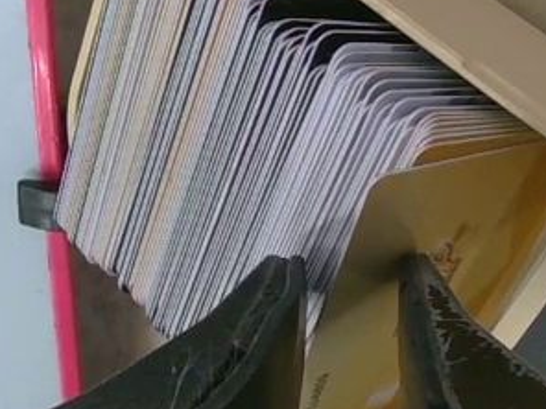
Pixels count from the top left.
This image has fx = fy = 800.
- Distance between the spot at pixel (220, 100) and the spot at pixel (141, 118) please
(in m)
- Roughly 0.025 m.
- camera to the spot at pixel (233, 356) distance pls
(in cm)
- Roughly 9.6 cm.
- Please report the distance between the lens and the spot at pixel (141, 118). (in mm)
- Roughly 168 mm.
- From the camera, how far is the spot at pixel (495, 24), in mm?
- Roughly 144 mm.
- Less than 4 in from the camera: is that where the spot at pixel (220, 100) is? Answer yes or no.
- No.
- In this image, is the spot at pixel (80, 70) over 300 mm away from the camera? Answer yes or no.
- No.
